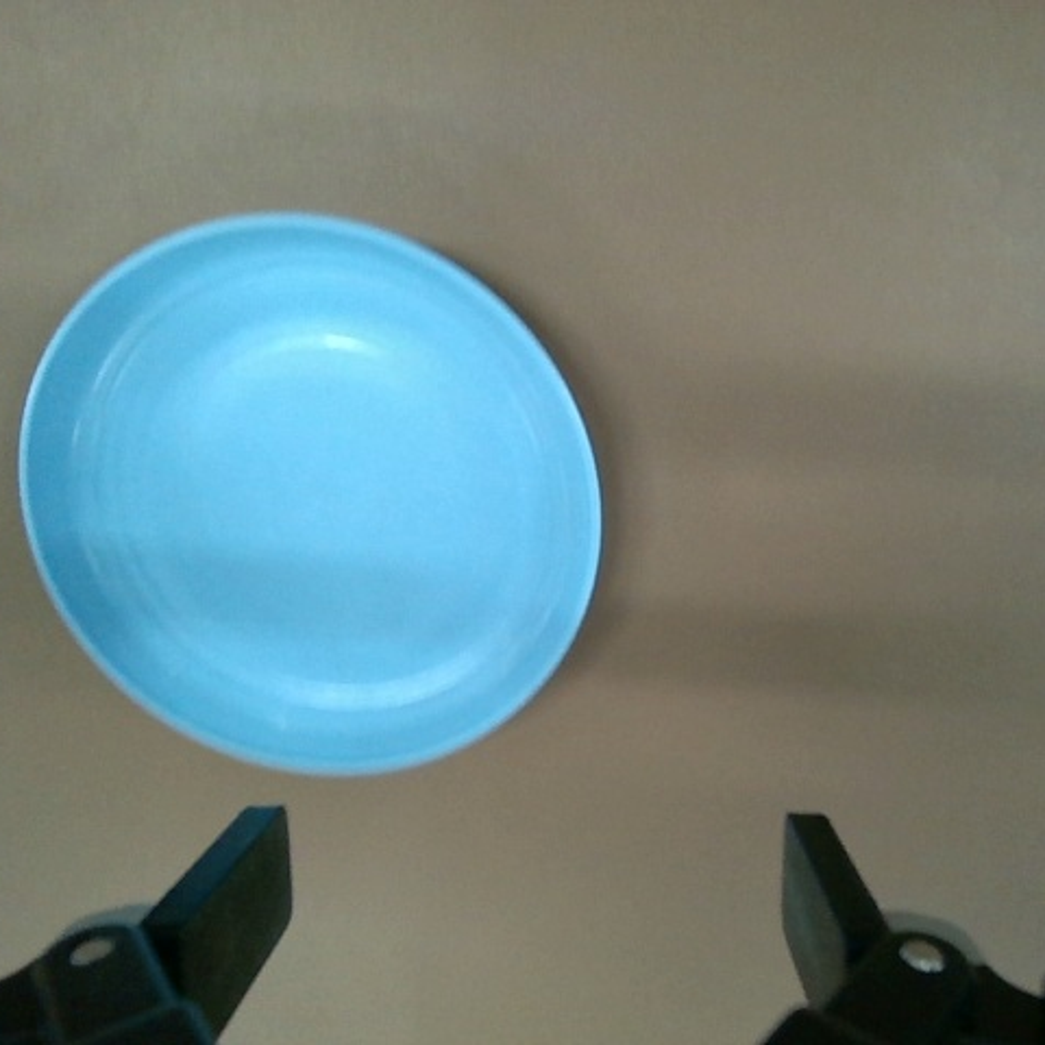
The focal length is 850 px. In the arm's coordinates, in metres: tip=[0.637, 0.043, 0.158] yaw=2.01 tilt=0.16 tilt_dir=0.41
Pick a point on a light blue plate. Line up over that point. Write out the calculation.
Light blue plate: pixel (312, 484)
Where the gripper would land: (567, 582)
Error right in the picture ≈ -0.092 m
Error up in the picture ≈ 0.034 m
Picture right, in the arm's axes = (cos(yaw), sin(yaw)) = (cos(2.01), sin(2.01)) = (-0.425, 0.905)
Picture up, in the arm's axes = (-sin(yaw), cos(yaw)) = (-0.905, -0.425)
Move = error right × picture right + error up × picture up = -0.092 × (-0.425, 0.905) + 0.034 × (-0.905, -0.425) = (0.008, -0.098) m
Goal = tip + move = (0.637, 0.043) + (0.008, -0.098) = (0.645, -0.055) m
Distance to move = √(0.008² + (-0.098)²) = 0.098 m
Lined up already (within 0.02 m)? 0.098 ≥ 0.02, so no
